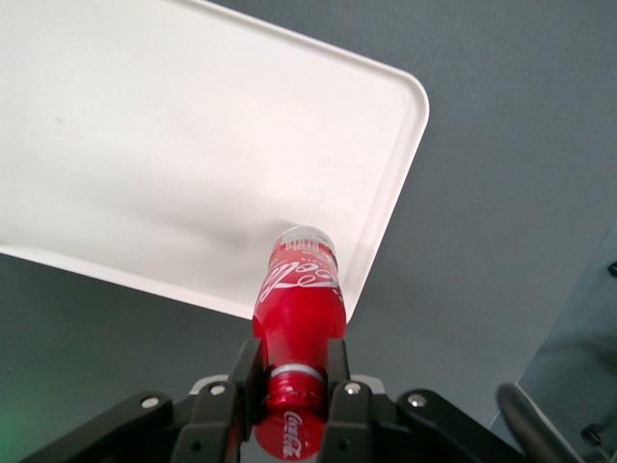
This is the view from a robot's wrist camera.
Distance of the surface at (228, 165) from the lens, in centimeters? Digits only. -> 33
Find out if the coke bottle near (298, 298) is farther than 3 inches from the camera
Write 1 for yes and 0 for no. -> 1
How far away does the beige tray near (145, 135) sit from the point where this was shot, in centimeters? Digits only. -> 33
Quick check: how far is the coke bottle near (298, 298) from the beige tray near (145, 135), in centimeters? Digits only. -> 24
